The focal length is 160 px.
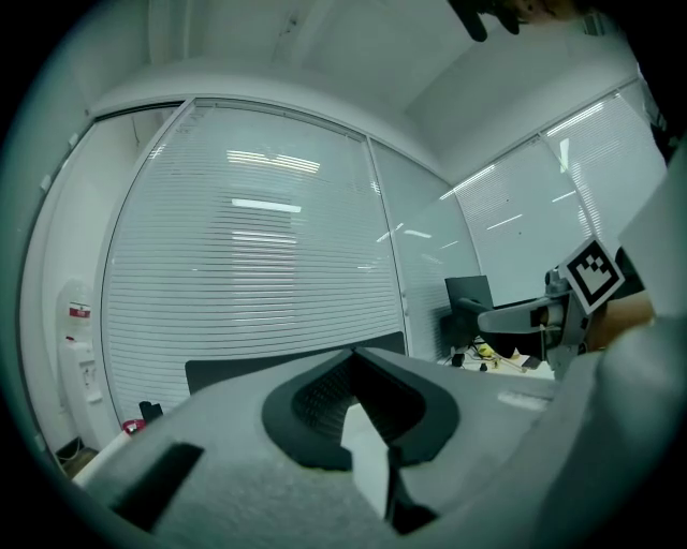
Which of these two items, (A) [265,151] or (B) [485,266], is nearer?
(A) [265,151]

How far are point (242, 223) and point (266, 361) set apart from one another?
470 millimetres

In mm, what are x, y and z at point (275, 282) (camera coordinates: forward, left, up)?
(515, 238, -44)

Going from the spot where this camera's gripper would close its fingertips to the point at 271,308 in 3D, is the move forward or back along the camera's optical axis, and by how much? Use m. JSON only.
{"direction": "forward", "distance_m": 0.377}

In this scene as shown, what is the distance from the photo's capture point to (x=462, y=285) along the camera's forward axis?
0.784 metres

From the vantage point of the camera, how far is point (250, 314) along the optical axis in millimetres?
453

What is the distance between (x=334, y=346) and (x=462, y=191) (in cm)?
193.1

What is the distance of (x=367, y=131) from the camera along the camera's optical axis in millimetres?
1010

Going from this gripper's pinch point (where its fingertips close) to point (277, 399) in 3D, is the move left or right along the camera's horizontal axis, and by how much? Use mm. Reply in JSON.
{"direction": "left", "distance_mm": 35}

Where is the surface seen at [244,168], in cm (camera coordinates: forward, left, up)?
(55.5, 43.4, 43.0)

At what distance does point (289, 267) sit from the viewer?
551 mm

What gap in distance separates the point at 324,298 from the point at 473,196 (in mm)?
1796

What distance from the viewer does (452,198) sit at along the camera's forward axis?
1.431 m

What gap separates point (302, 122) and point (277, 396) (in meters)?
1.243

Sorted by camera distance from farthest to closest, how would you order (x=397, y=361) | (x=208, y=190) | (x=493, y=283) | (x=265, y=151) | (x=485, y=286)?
(x=493, y=283) > (x=485, y=286) > (x=265, y=151) > (x=208, y=190) > (x=397, y=361)

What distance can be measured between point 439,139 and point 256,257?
94.22 inches

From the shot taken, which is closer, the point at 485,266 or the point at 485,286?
the point at 485,286

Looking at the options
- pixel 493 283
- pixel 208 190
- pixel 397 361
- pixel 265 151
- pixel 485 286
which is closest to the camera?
pixel 397 361

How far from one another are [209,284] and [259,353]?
0.264m

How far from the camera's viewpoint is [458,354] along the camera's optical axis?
2.054 feet

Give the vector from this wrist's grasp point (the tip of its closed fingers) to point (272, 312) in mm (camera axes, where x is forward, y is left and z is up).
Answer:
(376, 247, -86)

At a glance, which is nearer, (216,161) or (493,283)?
(216,161)

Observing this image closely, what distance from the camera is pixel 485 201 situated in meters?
1.227

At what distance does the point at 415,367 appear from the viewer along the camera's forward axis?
7.5cm

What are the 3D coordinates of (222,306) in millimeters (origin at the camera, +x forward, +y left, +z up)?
(419, 379, -113)

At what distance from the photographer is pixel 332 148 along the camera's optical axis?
32.58 inches

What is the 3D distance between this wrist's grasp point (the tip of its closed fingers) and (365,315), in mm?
550
